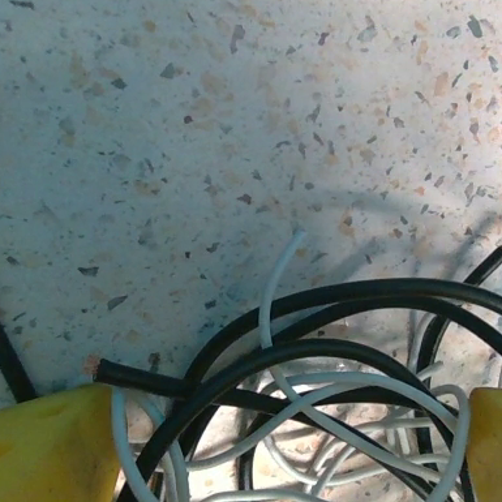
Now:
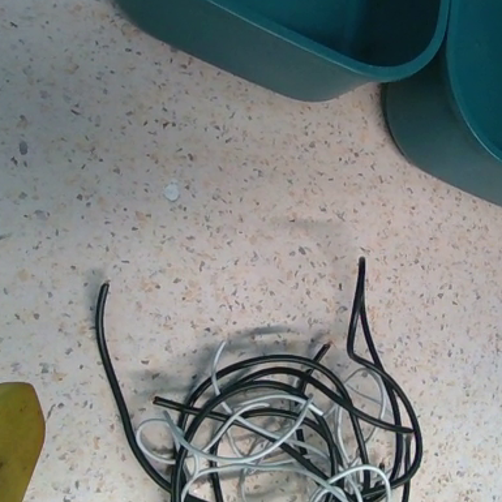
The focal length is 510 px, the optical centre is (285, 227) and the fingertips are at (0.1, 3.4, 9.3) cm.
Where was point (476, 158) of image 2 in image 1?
out of view
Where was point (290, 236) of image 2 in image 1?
out of view
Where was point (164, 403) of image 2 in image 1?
[120, 375]
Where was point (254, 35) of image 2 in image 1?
out of view
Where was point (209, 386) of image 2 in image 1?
[245, 333]
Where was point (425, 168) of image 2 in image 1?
out of view
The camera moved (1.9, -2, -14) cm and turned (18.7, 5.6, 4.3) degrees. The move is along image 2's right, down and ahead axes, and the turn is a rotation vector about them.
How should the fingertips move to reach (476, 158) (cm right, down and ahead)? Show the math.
Same point in image 1: out of view, so can't triangulate
Depth by eye: about 25.7 cm
Right of the camera = (x - centre x) * depth / focal length = (476 - 285) * 25.7 / 510 = 9.6 cm
Down from the camera = (y - centre y) * depth / focal length = (158 - 227) * 25.7 / 510 = -3.5 cm
From the fingertips = (right, down, depth) - fingertips = (9.6, -3.5, 25.7) - (0.1, 3.4, 9.3) = (9.5, -6.9, 16.4) cm
Between the fingers? no
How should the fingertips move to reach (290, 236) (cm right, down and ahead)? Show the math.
Same point in image 1: out of view, so can't triangulate
Depth by eye: about 26.0 cm
Right of the camera = (x - centre x) * depth / focal length = (290 - 285) * 26.0 / 510 = 0.3 cm
Down from the camera = (y - centre y) * depth / focal length = (236 - 227) * 26.0 / 510 = 0.5 cm
From the fingertips = (right, down, depth) - fingertips = (0.3, 0.5, 26.0) - (0.1, 3.4, 9.3) = (0.2, -2.9, 16.7) cm
Between the fingers? no
